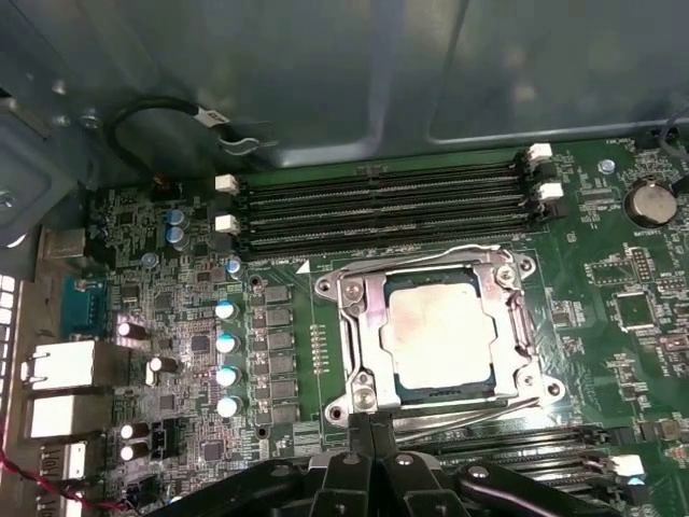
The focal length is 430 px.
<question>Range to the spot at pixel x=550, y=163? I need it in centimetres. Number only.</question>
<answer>19.6</answer>
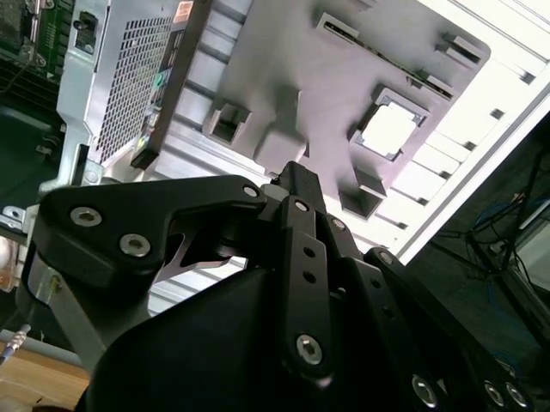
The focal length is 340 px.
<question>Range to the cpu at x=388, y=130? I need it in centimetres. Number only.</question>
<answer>34.2</answer>
